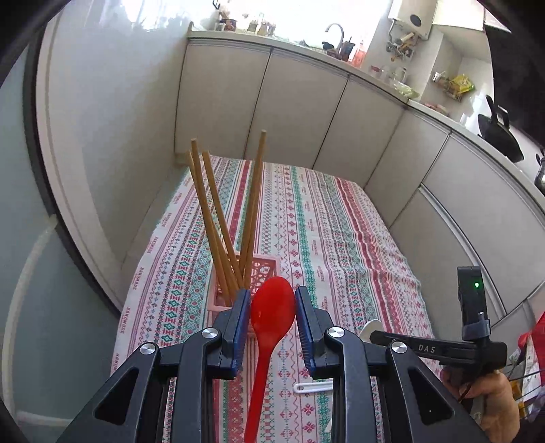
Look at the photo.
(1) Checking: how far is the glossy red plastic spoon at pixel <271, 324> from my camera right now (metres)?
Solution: 0.109 metres.
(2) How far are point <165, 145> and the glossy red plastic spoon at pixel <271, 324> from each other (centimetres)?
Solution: 104.3 centimetres.
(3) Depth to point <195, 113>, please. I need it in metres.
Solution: 0.880 metres.
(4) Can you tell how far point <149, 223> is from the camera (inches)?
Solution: 30.0 inches.
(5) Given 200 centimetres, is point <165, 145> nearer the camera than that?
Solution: Yes.
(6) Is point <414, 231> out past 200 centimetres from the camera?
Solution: No.
